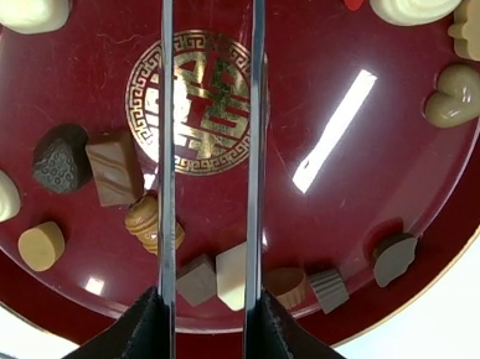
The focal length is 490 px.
Which way must you shift to be aligned with the plate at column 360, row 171: left or right?
Compared with the jaws, the plate is off to the right.
How much more forward travel do the fingers need to be level with the plate? Use inches.
Ignoring sideways offset, the plate is ahead of the fingertips along the gripper's axis by 4.2 in.
In this image, how far are the gripper's fingertips from the gold emblem? Use inches.
The separation between the fingertips and the gold emblem measures 5.0 in.
